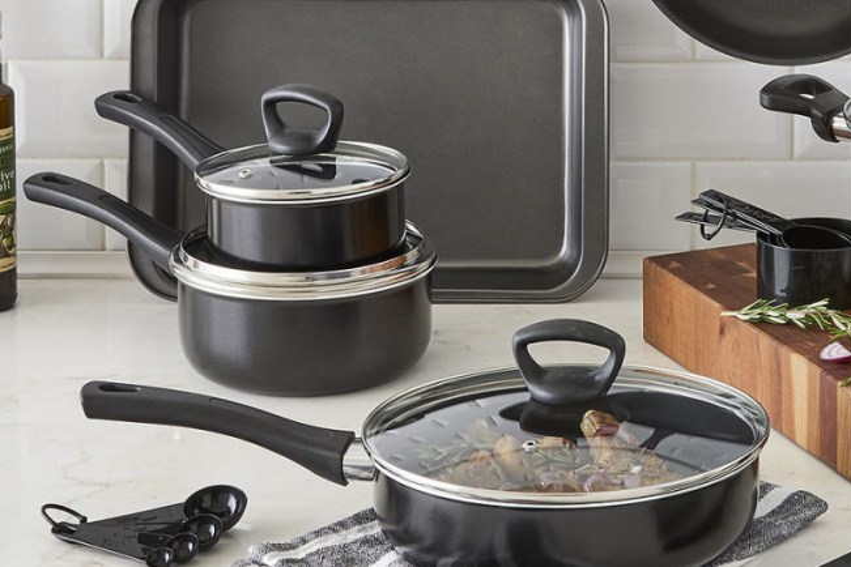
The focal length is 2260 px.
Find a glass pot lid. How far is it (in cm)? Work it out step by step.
Pixel: (567, 427)
Endpoints: (364, 437), (765, 423)
Apparent size = sqrt((765 - 364)**2 + (437 - 423)**2) = 401 px
True size ~ 24.3 cm
Distance = focal length * true size / apparent size = 2260 * 24.3 / 401 = 137.0 cm
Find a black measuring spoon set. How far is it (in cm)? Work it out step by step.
Pixel: (157, 527)
Endpoints: (55, 534), (239, 516)
Apparent size = sqrt((239 - 55)**2 + (534 - 516)**2) = 185 px
True size ~ 11.6 cm
Distance = focal length * true size / apparent size = 2260 * 11.6 / 185 = 141.7 cm
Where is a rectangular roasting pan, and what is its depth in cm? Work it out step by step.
Pixel: (404, 94)
Endpoints: (131, 34), (605, 158)
Apparent size = sqrt((605 - 131)**2 + (158 - 34)**2) = 490 px
True size ~ 41.5 cm
Distance = focal length * true size / apparent size = 2260 * 41.5 / 490 = 191.4 cm
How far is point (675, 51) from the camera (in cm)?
194.2
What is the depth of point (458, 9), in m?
1.92
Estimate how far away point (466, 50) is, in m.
1.92
